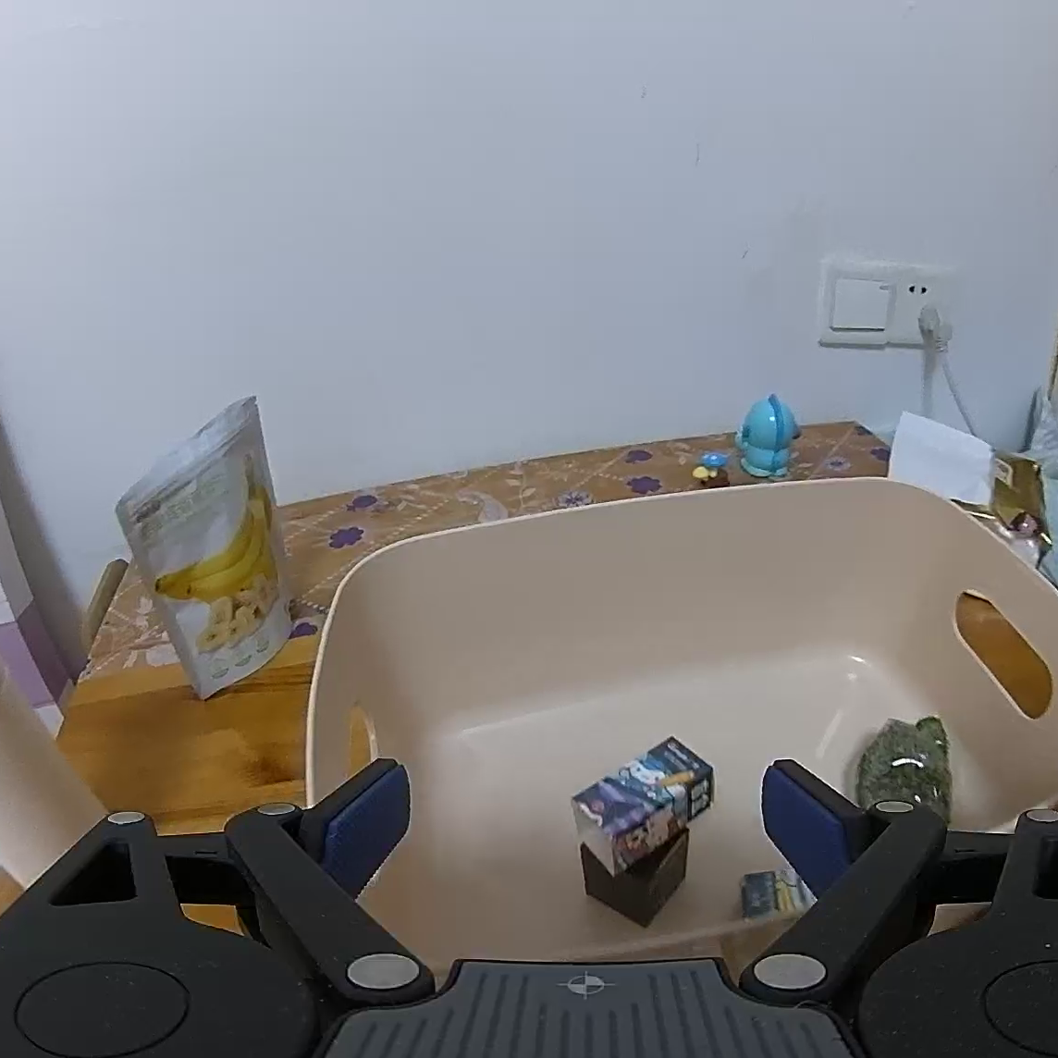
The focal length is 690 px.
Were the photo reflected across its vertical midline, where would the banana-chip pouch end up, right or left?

Right

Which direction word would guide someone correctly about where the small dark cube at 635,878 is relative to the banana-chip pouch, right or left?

Right

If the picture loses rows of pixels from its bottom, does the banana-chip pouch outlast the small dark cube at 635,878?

Yes

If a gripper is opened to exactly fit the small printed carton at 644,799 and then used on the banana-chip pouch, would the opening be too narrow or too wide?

Too narrow

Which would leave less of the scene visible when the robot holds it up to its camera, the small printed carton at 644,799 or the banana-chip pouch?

The banana-chip pouch

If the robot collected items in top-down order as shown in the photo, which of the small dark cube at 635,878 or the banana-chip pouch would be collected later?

The small dark cube

